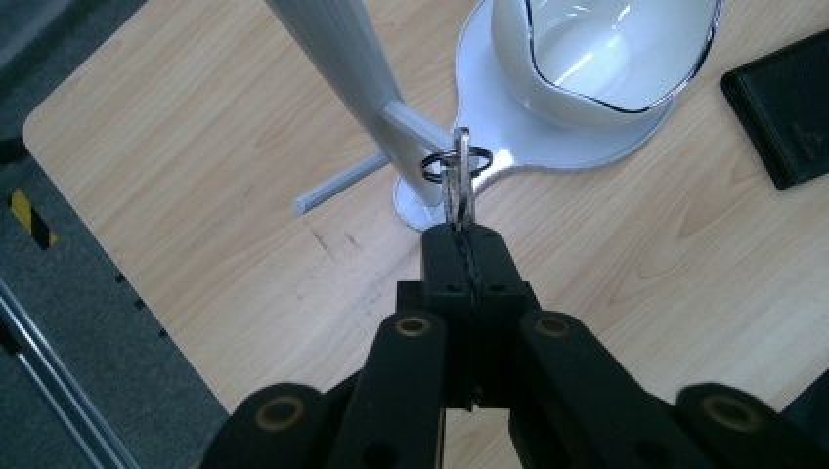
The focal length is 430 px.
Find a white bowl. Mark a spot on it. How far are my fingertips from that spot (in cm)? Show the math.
Where the fingertips would meet: pixel (450, 262), depth ≈ 11.4 cm
White bowl: pixel (599, 57), depth ≈ 31.6 cm
Forward = object depth − fingertip depth = 31.6 − 11.4 = 20.2 cm
Right of the fingertips ≈ 12.9 cm
Down from the fingertips ≈ -14.0 cm
Total distance = √(forward² + right² + down²) = √(20.2² + 12.9² + (-14.0)²) = 27.8 cm
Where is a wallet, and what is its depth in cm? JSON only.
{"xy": [775, 88], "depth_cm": 29.9}
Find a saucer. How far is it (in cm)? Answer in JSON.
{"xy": [530, 143], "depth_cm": 31.9}
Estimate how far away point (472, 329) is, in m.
0.08
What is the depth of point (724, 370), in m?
0.30
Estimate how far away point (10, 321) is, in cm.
106.6
